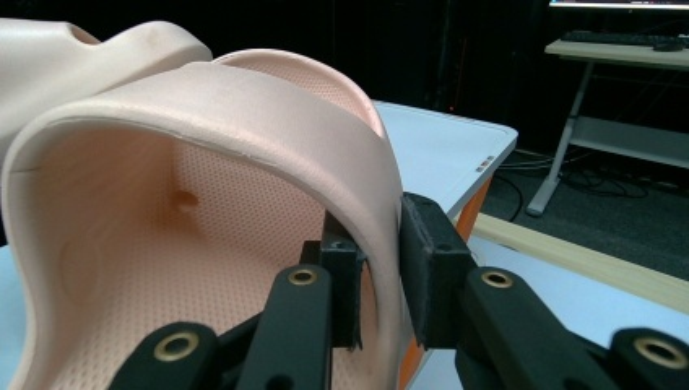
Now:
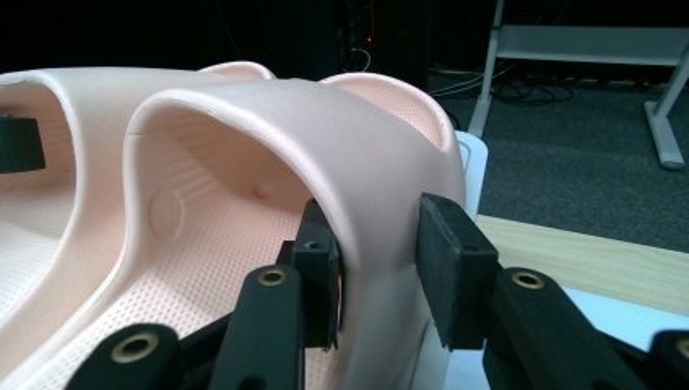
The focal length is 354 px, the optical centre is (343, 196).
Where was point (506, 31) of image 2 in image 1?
[582, 121]
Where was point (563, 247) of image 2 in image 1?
[579, 256]
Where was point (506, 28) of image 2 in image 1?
[583, 118]
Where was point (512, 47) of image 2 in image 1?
[587, 137]
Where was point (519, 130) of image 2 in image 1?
[582, 215]
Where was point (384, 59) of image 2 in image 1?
hidden
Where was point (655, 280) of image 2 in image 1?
[649, 288]
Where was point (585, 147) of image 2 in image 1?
[652, 244]
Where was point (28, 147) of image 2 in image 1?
moved
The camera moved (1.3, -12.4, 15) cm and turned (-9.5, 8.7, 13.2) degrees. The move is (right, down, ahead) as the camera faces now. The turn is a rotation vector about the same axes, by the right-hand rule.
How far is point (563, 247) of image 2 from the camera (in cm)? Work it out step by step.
Same point in image 1: (579, 256)
Lens distortion: small
Without the rotation = (579, 256) rotated by (9.5, -8.7, -13.2) degrees = (508, 150)
Disparity in y = 150 - 247 = -97 px
Pixels from centre = 150 - 196 = -46 px
Depth = (focal length · move down - pixels from centre · move ahead) / disparity = (354 · (-12.4) - (-46) · 15) / (-97) = (-4389.6 - (-690)) / (-97) = -3699.6 / (-97) = 38.1 cm
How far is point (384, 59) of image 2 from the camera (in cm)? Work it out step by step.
Same point in image 1: hidden, so can't triangulate
Estimated depth ≈ 170.2 cm
